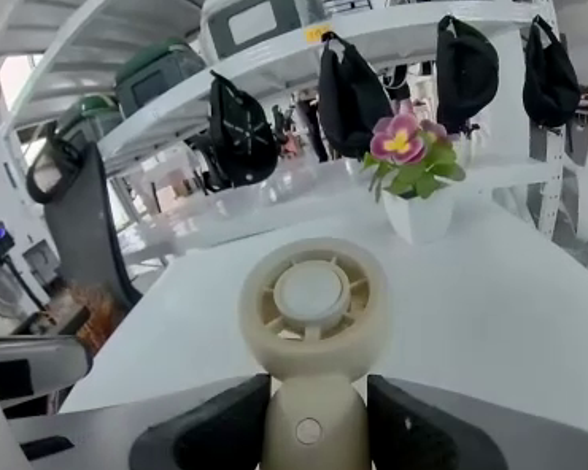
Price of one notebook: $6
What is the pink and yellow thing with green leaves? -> It is a flower in a white pot.
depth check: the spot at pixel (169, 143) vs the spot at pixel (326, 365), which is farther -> spot at pixel (169, 143)
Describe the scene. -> A gripper with dark fingertips holds a cream-colored object with a round top over a white table. A potted plant stands toward the back of the table. Behind it, black items hang from a white metal shelf with green and grey containers on top.
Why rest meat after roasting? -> Resting lets the juices settle back into the meat so it stays moist when cut.
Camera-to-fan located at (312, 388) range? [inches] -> 3.1
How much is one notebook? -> One notebook costs $6.
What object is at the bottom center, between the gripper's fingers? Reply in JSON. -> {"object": "handheld fan"}
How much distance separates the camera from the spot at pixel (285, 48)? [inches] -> 18.6
